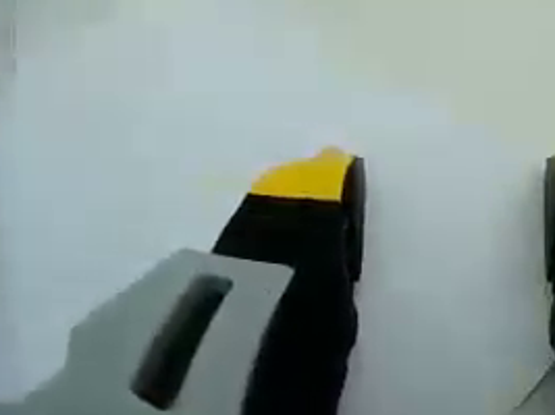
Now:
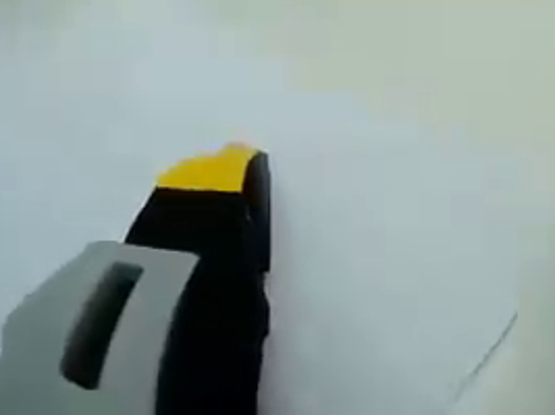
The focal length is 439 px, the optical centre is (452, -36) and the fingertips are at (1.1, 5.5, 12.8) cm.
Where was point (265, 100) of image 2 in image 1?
[297, 96]
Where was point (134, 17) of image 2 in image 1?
[164, 14]
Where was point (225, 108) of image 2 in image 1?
[259, 105]
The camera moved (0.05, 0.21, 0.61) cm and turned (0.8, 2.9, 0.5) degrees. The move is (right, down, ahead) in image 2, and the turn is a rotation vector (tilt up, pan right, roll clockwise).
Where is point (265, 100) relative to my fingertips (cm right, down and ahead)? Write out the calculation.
Same point in image 1: (297, 96)
Lens distortion: too large to triangulate
Depth by eye ≈ 15.2 cm
Right of the camera ≈ -7.2 cm
Down from the camera ≈ 5.2 cm
Offset = (right, down, depth) − fingertips = (-7.2, 5.2, 15.2) − (1.1, 5.5, 12.8) = (-8.3, -0.3, 2.4) cm
Between the fingers? no
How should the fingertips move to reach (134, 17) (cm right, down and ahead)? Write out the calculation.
Same point in image 1: (164, 14)
Lens distortion: too large to triangulate
Depth by eye ≈ 21.5 cm
Right of the camera ≈ -19.5 cm
Down from the camera ≈ 3.3 cm
Offset = (right, down, depth) − fingertips = (-19.5, 3.3, 21.5) − (1.1, 5.5, 12.8) = (-20.6, -2.2, 8.7) cm
Between the fingers? no
